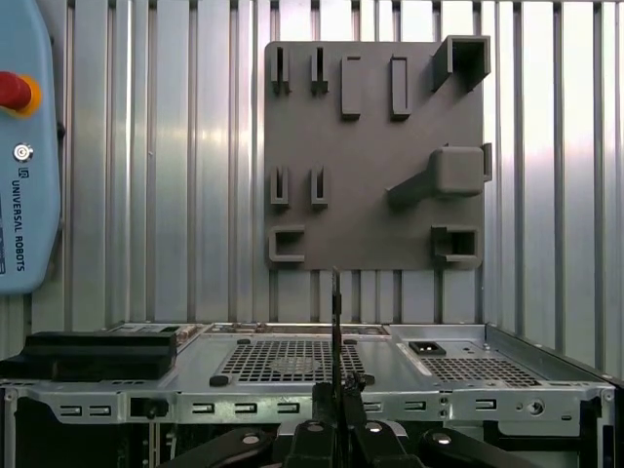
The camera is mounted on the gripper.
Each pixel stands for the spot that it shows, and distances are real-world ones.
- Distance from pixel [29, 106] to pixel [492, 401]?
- 416 mm
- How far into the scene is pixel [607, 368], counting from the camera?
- Roughly 370 mm from the viewpoint.
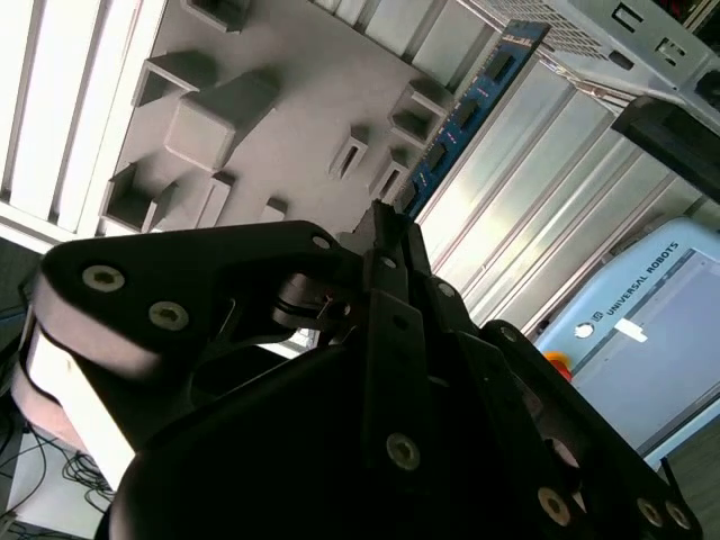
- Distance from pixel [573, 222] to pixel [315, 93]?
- 242 mm
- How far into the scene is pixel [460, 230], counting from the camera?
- Roughly 389 mm from the viewpoint.
